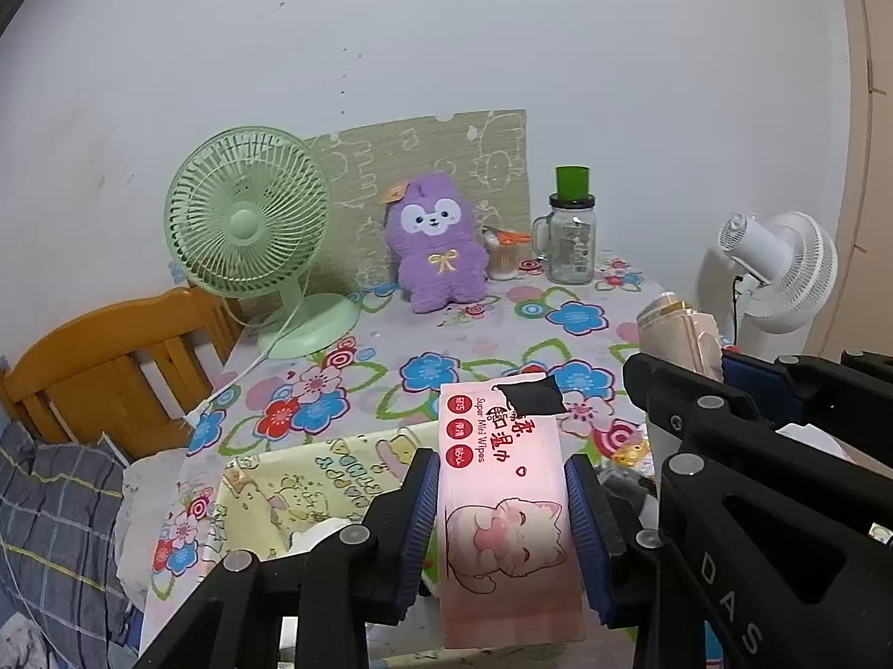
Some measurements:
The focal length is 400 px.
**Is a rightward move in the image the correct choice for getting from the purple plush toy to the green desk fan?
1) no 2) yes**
1

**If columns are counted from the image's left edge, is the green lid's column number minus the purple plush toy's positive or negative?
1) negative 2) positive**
2

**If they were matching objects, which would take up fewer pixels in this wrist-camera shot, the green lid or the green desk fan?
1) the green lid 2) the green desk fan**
1

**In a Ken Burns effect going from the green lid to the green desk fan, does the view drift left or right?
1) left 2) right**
1

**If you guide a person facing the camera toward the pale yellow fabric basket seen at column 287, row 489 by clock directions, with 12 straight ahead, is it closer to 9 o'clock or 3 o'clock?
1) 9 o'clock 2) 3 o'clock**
2

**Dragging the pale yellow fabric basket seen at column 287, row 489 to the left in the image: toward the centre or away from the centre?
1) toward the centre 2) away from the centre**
2

